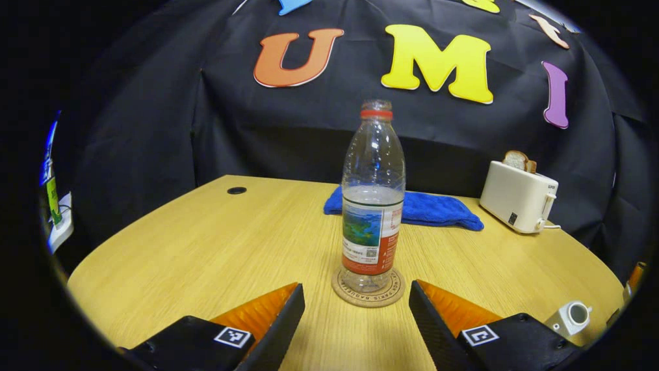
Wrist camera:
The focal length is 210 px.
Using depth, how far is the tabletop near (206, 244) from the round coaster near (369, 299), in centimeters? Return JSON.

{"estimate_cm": 24.2}

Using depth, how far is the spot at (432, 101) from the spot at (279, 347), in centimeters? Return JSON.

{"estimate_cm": 61.1}

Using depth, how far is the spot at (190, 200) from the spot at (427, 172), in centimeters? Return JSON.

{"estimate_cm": 62.3}

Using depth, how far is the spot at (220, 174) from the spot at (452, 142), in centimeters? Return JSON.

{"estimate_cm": 75.6}

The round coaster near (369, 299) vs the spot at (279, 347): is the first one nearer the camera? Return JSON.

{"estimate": false}

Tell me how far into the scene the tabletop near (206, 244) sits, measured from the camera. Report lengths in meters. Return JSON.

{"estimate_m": 0.259}

